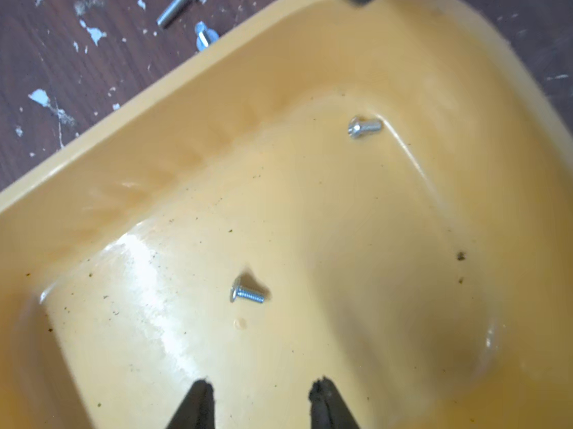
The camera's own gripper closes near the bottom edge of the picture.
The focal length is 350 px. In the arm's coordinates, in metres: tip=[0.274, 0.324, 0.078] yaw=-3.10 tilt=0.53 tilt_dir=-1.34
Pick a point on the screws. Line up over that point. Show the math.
Screws: pixel (249, 293)
Where the gripper would land: (274, 331)
Gap right in the picture ≈ -0.012 m
Gap up in the picture ≈ 0.017 m
Picture right, in the arm's axes = (cos(yaw), sin(yaw)) = (cos(-3.10), sin(-3.10)) = (-0.999, -0.042)
Picture up, in the arm's axes = (-sin(yaw), cos(yaw)) = (0.042, -0.999)
Move = gap right · picture right + gap up · picture up = -0.012 · (-0.999, -0.042) + 0.017 · (0.042, -0.999) = (0.013, -0.016) m
Target = tip + move = (0.274, 0.324) + (0.013, -0.016) = (0.287, 0.308) m
Distance to move = √(0.013² + (-0.016)²) = 0.021 m
Lined up already (within 0.02 m)? 0.021 ≥ 0.02, so no
